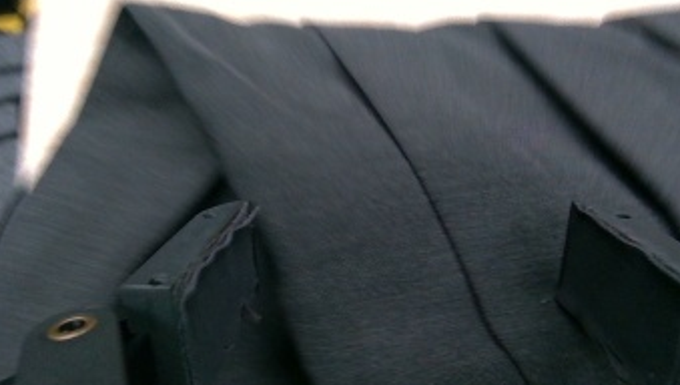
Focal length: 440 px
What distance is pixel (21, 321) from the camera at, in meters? 0.118 m.
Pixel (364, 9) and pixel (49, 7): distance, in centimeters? 14.5 cm.
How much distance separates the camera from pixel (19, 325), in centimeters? 11.7 cm.
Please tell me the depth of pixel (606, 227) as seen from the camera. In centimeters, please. 8.3 cm.
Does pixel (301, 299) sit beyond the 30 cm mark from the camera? No.
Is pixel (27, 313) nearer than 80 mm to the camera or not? No.
